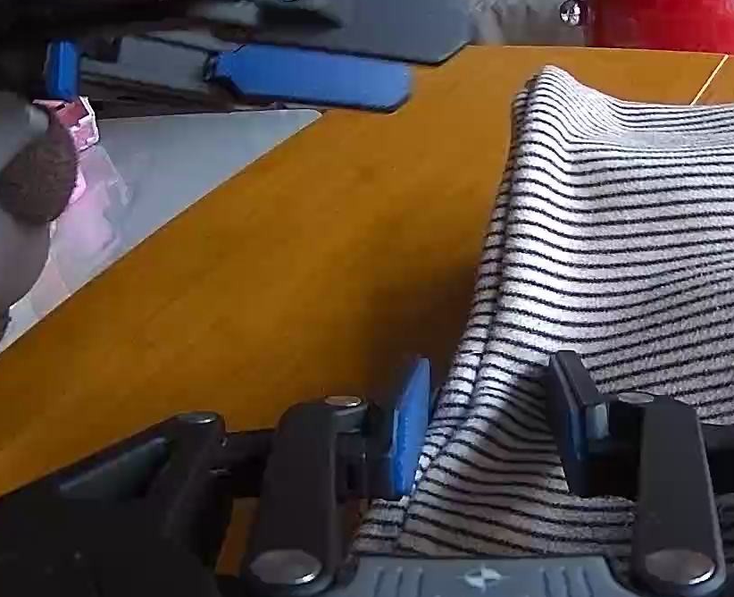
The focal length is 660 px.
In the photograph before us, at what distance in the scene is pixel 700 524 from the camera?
0.06 m

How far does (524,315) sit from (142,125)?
1.06m

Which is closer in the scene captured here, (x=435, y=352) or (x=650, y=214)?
(x=650, y=214)

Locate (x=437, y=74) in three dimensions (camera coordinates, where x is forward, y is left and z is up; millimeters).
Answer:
(498, -52, 174)

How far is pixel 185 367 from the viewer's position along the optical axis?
293 mm

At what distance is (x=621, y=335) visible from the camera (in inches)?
5.41

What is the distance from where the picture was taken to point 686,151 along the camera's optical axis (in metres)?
0.16

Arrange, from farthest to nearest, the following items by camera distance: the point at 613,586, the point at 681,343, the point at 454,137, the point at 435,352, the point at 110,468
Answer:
1. the point at 454,137
2. the point at 435,352
3. the point at 681,343
4. the point at 110,468
5. the point at 613,586

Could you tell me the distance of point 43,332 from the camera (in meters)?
0.36

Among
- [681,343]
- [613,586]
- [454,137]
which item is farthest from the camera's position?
[454,137]

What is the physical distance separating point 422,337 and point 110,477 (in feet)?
0.62

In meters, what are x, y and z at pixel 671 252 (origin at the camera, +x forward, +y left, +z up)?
(0.142, -0.070, 0.010)

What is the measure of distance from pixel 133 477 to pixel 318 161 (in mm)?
363

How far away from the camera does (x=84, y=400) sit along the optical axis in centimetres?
29.5

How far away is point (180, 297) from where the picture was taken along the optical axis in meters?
0.34

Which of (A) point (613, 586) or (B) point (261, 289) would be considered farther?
(B) point (261, 289)

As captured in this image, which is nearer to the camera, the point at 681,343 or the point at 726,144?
the point at 681,343

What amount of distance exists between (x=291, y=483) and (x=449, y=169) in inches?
12.19

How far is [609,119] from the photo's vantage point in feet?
0.58

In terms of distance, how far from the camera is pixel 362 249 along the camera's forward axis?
325mm

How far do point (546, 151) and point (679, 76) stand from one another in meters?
0.29

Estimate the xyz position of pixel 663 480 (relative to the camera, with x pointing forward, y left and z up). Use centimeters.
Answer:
(7.0, -3.3, -2.2)

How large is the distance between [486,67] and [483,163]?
157 millimetres
